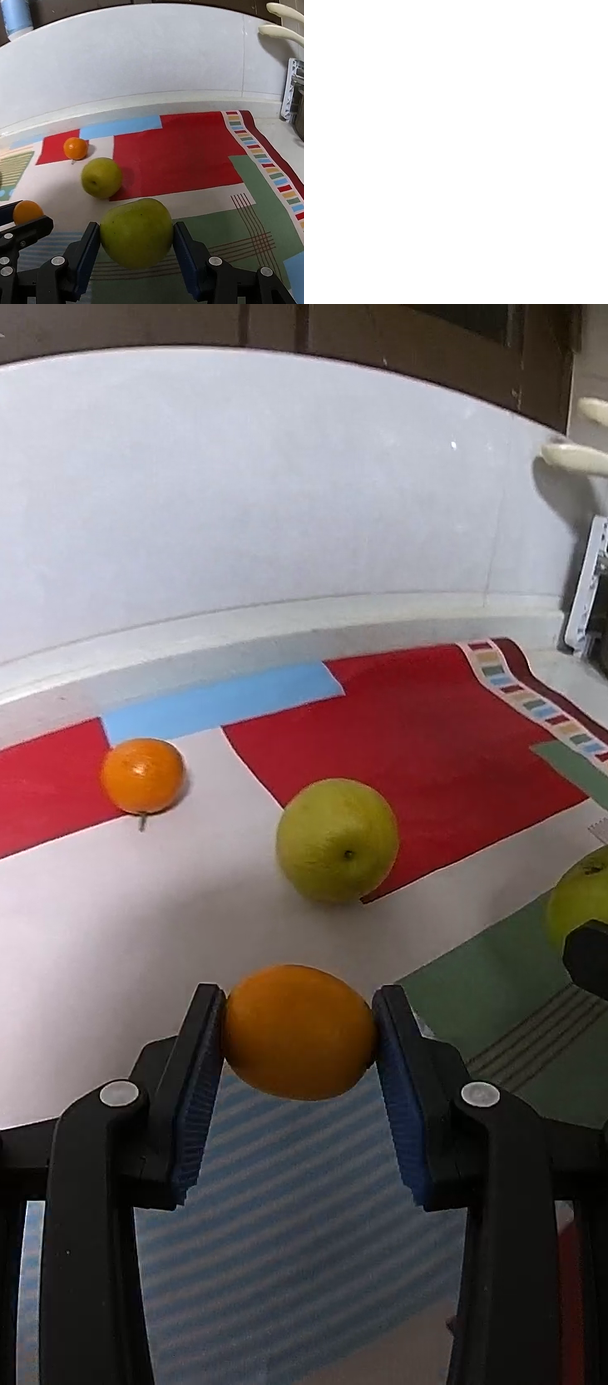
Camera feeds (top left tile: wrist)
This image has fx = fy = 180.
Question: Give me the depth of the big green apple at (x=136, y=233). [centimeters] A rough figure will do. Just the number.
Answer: 9

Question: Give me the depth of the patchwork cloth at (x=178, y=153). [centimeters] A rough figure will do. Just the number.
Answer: 28

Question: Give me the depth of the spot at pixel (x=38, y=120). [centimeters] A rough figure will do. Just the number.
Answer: 35

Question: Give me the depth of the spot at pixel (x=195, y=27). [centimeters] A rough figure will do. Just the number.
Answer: 29

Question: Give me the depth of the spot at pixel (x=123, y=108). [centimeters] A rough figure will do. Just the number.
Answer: 35

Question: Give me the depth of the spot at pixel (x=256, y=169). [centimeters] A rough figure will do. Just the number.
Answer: 24

